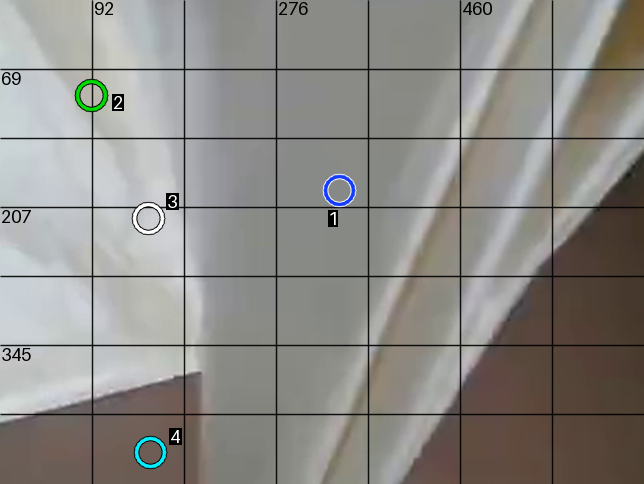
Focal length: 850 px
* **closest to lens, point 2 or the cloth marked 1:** the cloth marked 1
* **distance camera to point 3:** 43cm
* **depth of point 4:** 49cm
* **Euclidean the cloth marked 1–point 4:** 37cm
